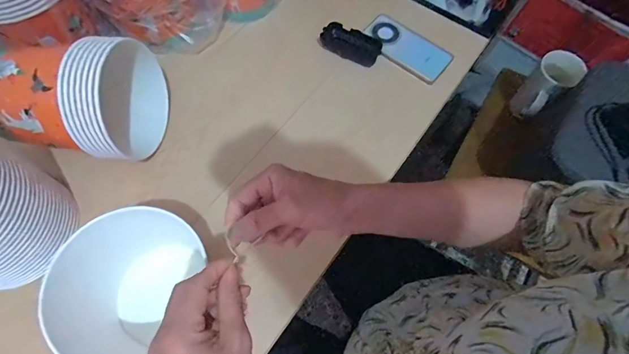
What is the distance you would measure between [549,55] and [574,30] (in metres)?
0.479

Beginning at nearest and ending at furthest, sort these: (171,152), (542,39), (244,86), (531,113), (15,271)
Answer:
1. (15,271)
2. (171,152)
3. (244,86)
4. (531,113)
5. (542,39)

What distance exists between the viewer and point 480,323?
0.952 feet

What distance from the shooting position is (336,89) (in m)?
0.615

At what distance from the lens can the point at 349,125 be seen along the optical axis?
598 millimetres

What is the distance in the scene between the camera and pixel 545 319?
25.5 centimetres

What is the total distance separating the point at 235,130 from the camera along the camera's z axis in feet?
1.916

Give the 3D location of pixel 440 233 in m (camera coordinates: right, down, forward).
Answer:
(0.137, 0.062, 0.389)

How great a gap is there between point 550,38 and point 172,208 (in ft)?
3.775

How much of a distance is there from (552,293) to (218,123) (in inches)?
19.50

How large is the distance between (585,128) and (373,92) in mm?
328

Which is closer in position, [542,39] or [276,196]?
[276,196]

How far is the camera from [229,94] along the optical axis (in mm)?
613

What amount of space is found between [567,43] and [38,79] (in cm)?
129.8

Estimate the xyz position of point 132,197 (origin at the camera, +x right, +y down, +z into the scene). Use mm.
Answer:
(-269, 30, 525)

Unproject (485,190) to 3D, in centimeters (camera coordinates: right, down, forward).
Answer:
(18.4, 1.5, 38.4)

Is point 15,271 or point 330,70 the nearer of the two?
point 15,271

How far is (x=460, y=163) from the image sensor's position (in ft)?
2.944

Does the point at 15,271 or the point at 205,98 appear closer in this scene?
the point at 15,271

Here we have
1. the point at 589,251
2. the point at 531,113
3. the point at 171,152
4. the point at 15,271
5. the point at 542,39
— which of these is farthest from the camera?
the point at 542,39

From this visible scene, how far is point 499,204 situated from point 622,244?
0.116m

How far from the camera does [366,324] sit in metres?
0.489

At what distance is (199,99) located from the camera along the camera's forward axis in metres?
0.606
